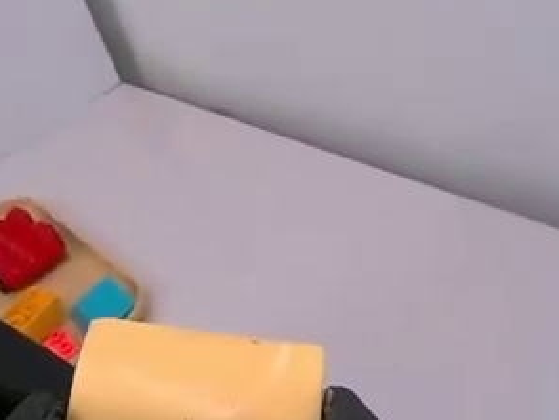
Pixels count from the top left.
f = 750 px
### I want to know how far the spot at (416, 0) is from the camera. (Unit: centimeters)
48.7

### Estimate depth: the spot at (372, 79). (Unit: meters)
0.564

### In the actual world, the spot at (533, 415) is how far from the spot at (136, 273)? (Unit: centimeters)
29.3

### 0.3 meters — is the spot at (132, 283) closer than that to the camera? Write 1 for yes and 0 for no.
0

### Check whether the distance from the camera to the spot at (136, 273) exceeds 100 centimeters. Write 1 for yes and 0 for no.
0

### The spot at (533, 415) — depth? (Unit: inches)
14.8

